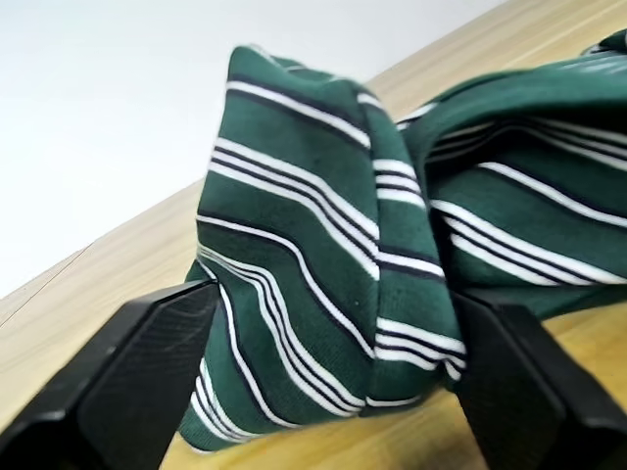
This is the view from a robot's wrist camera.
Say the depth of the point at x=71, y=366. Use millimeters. 52 millimeters
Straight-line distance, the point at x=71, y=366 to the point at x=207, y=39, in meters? 0.568 meters
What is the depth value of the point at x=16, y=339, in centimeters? 35.0 centimeters
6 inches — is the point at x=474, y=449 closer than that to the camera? yep
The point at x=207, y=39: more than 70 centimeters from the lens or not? nope
